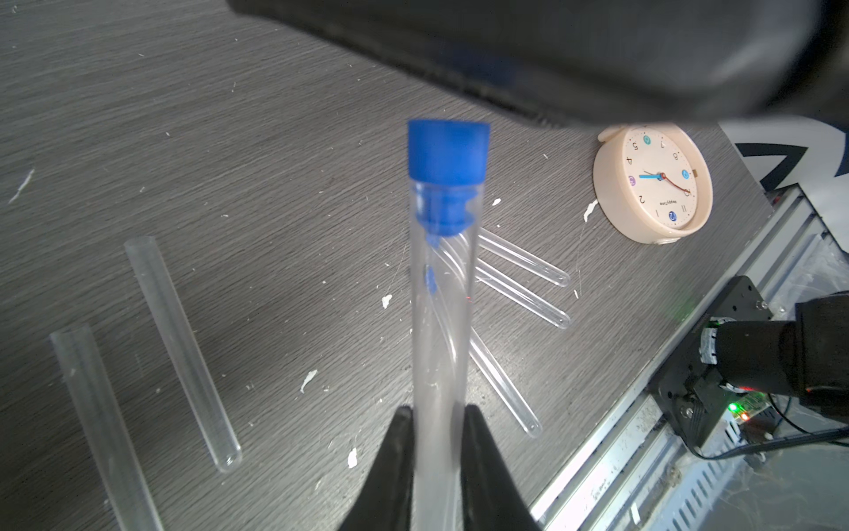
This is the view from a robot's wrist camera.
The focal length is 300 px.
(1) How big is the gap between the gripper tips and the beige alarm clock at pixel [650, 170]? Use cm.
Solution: I estimate 34.1 centimeters.
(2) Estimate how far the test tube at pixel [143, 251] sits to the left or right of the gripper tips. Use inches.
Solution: 7.5 inches left to line up with the test tube at pixel [143, 251].
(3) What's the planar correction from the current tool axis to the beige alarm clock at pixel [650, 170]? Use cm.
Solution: The alignment correction needed for the beige alarm clock at pixel [650, 170] in the end effector's frame is 23.0 centimeters right and 2.4 centimeters up.
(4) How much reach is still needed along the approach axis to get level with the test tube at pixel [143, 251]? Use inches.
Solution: Close to 4.5 inches.
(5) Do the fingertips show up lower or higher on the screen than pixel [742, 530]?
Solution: The fingertips are higher in the image.
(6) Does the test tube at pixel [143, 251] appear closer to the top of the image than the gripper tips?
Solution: Yes.
